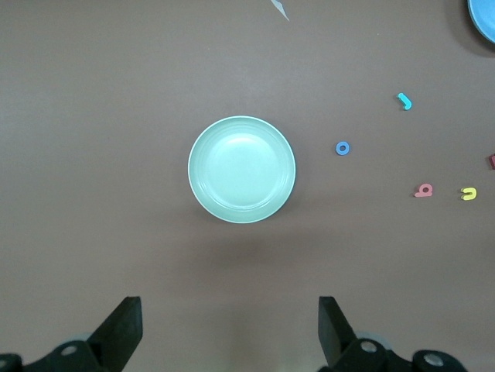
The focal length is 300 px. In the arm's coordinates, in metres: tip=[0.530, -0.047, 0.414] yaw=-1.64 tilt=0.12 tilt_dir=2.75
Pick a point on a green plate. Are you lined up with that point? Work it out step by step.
Green plate: pixel (240, 170)
Spot straight below the gripper: (253, 177)
Error right in the image ≈ -0.023 m
Error up in the image ≈ 0.013 m
Image right, in the arm's axes = (cos(yaw), sin(yaw)) = (cos(-1.64), sin(-1.64)) = (-0.069, -0.998)
Image up, in the arm's axes = (-sin(yaw), cos(yaw)) = (0.998, -0.069)
Move = error right * image right + error up * image up = -0.023 * (-0.069, -0.998) + 0.013 * (0.998, -0.069) = (0.015, 0.022) m
New position = tip + move = (0.530, -0.047) + (0.015, 0.022) = (0.545, -0.025) m
Distance to move = sqrt(0.015^2 + 0.022^2) = 0.027 m
Lined up (within 0.02 m)? 0.027 >= 0.02, so no
